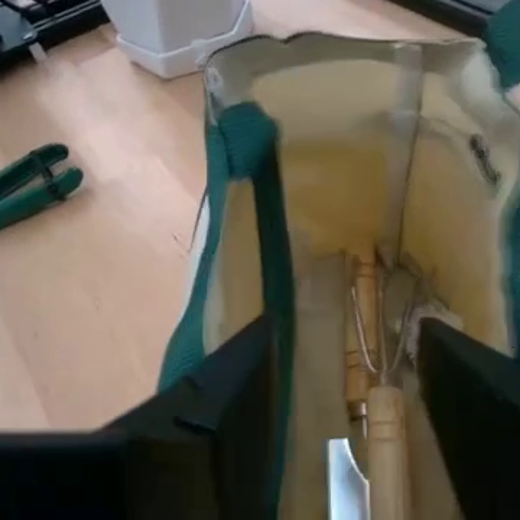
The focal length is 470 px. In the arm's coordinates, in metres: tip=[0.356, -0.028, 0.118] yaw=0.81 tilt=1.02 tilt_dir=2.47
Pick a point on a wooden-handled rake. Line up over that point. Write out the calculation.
Wooden-handled rake: at (376, 354)
Going straight down, the gripper lands at: (373, 473)
Gap right in the image ≈ 0.006 m
Gap up in the image ≈ 0.044 m
Image right, in the arm's axes = (cos(yaw), sin(yaw)) = (cos(0.81), sin(0.81)) = (0.689, 0.724)
Image up, in the arm's axes = (-sin(yaw), cos(yaw)) = (-0.724, 0.689)
Move = gap right · image right + gap up · image up = 0.006 · (0.689, 0.724) + 0.044 · (-0.724, 0.689) = (-0.028, 0.035) m
Target = tip + move = (0.356, -0.028) + (-0.028, 0.035) = (0.328, 0.007) m
Length of the move = √((-0.028)² + 0.035²) = 0.045 m
Lined up to begin with (within 0.02 m)? 0.045 ≥ 0.02, so no
